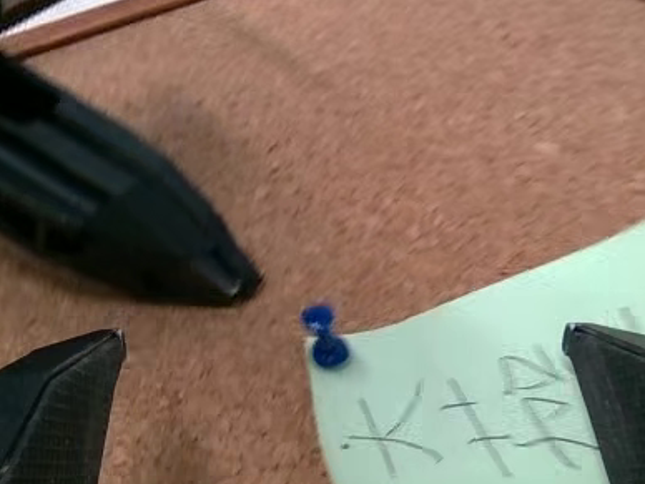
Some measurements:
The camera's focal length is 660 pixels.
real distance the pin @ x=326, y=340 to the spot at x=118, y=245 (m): 0.045
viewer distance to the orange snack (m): No orange snack in view.
